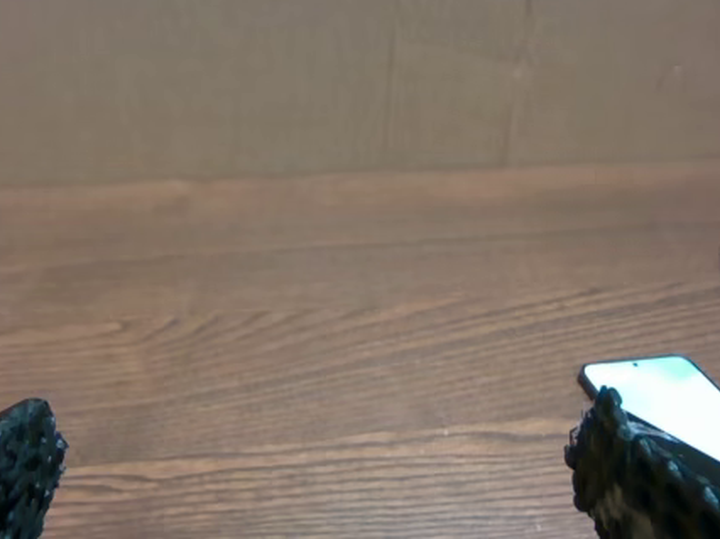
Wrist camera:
Distance of the phone from the gripper fingertips in cm? Answer in JSON. Answer: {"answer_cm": 31.3}
